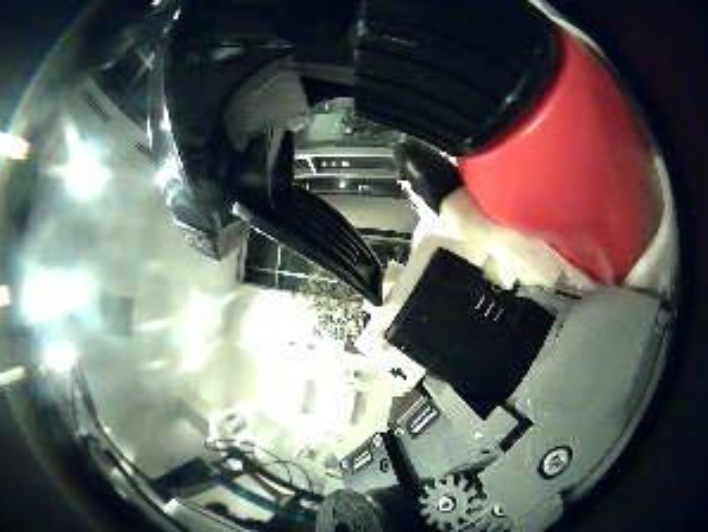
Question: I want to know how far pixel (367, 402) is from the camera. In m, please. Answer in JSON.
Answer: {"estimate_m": 2.9}

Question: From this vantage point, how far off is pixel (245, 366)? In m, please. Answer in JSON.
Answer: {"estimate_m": 3.0}

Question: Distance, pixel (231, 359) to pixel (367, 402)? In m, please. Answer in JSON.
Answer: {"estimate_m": 2.8}

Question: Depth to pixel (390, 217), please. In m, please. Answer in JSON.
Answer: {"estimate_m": 3.0}

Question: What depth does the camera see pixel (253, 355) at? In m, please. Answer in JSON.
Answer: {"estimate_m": 3.1}

